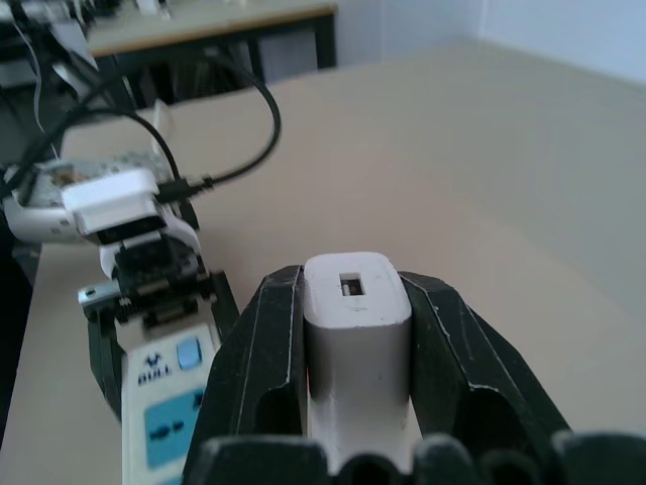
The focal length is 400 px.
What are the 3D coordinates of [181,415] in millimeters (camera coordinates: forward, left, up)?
(193, 67, -85)

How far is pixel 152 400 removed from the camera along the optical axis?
0.202 metres

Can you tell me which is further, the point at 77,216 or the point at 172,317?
the point at 172,317

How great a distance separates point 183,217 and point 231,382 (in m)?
0.261

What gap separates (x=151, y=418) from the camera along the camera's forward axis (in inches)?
7.62

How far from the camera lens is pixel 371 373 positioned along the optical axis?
0.256 feet

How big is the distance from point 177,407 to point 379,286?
0.158 m

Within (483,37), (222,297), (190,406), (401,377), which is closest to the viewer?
(401,377)

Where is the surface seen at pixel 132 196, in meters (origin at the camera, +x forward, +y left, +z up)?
(0.210, 0.099, 0.024)

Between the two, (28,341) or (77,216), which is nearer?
(77,216)

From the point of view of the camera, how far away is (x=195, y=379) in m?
0.208

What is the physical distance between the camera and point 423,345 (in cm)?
7.3

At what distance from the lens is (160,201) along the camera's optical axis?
23.1 centimetres

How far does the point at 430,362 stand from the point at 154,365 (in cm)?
19.1

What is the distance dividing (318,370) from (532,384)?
0.124 feet

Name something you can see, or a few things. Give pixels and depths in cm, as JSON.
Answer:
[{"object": "white charger", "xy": [355, 322], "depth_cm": 7.5}]

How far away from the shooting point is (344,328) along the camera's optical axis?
0.074m

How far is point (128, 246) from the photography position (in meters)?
0.232
